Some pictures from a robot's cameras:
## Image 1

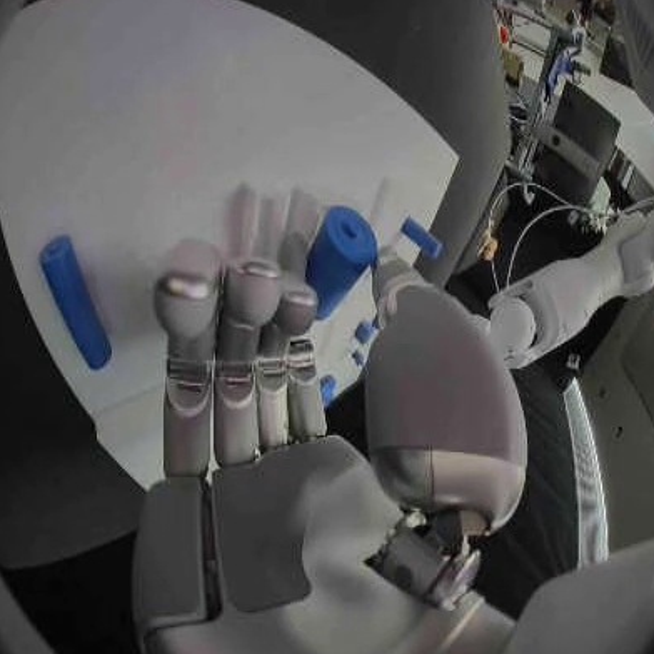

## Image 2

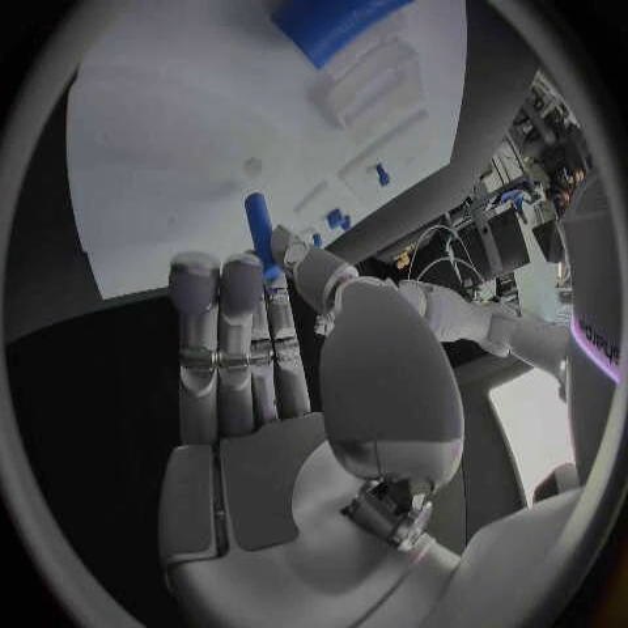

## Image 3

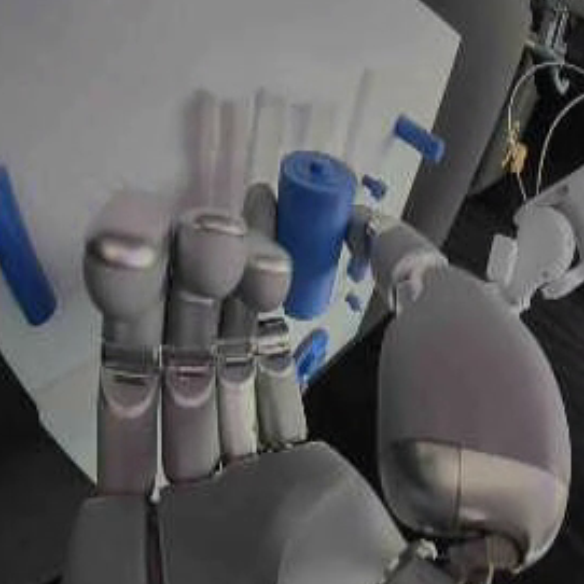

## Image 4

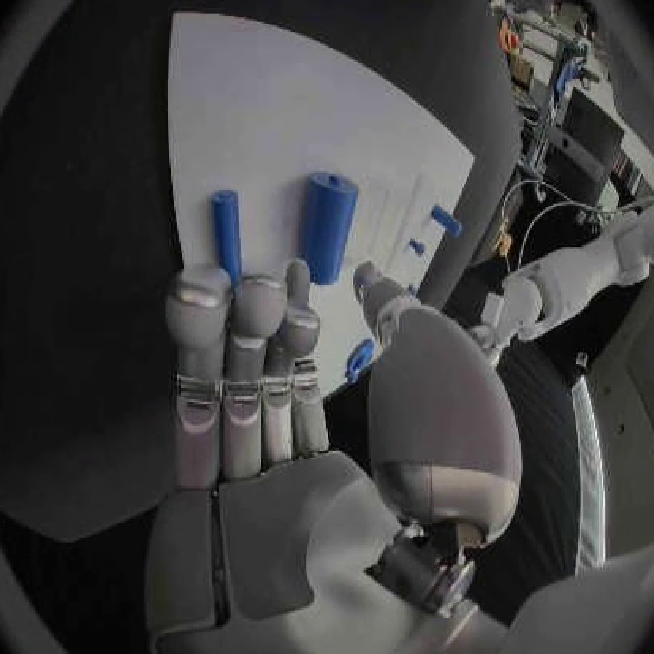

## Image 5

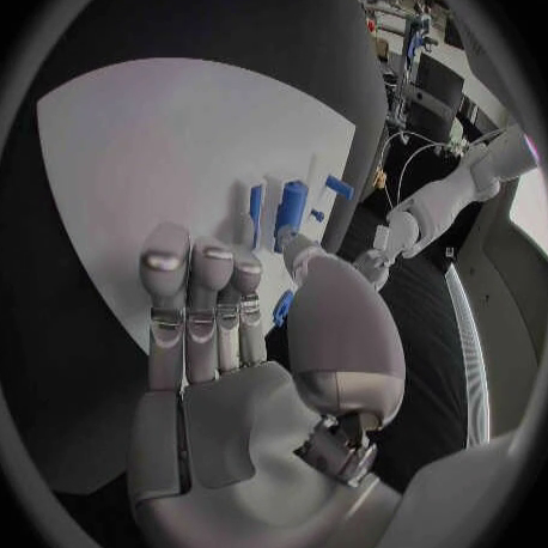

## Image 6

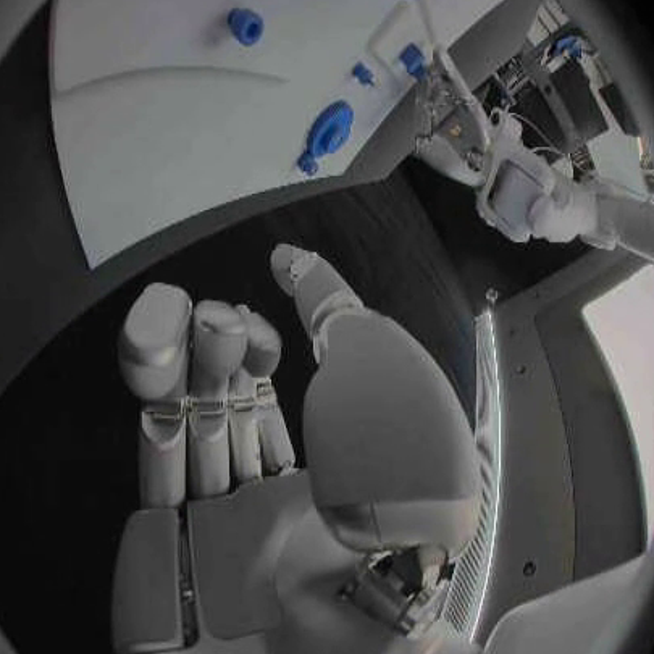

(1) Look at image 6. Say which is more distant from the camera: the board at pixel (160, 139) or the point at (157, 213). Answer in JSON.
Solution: {"value": "point at (157, 213)"}
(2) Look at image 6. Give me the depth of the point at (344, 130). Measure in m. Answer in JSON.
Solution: {"value_m": 0.209}
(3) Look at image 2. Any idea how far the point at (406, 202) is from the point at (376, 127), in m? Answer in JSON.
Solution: {"value_m": 0.247}
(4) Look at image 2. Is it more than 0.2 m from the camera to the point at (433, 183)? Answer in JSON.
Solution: {"value": true}
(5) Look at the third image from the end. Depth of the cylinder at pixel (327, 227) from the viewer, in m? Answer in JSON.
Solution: {"value_m": 0.129}
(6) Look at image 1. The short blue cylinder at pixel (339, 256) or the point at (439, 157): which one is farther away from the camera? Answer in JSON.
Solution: {"value": "point at (439, 157)"}
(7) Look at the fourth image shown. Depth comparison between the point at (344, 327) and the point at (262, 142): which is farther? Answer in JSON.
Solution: {"value": "point at (344, 327)"}
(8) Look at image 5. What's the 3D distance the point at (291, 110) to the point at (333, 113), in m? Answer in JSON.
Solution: {"value_m": 0.094}
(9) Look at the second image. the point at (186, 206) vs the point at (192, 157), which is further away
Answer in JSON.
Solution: {"value": "point at (186, 206)"}
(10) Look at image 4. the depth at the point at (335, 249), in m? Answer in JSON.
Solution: {"value_m": 0.140}
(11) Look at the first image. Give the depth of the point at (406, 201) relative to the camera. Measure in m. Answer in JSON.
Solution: {"value_m": 0.201}
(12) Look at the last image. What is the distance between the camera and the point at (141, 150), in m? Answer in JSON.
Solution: {"value_m": 0.079}
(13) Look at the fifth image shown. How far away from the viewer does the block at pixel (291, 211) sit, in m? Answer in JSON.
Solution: {"value_m": 0.144}
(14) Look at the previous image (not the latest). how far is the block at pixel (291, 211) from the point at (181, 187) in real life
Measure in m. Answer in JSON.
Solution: {"value_m": 0.095}
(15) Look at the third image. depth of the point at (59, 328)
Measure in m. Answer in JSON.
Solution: {"value_m": 0.116}
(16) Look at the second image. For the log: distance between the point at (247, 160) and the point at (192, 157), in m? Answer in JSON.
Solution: {"value_m": 0.041}
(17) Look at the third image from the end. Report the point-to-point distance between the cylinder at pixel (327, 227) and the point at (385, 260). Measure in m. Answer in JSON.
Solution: {"value_m": 0.144}
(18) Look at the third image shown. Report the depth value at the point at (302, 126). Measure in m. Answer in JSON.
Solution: {"value_m": 0.160}
